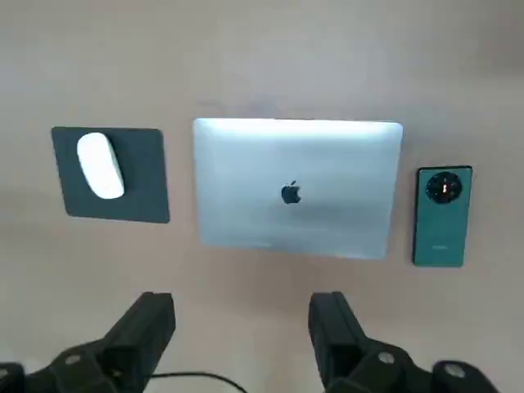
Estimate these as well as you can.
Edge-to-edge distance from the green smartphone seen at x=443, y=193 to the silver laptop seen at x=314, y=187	28 mm
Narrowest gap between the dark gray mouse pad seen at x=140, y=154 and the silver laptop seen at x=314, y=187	56 mm
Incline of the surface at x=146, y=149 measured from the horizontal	0°
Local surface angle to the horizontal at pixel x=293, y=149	2°
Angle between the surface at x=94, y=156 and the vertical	85°
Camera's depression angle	71°
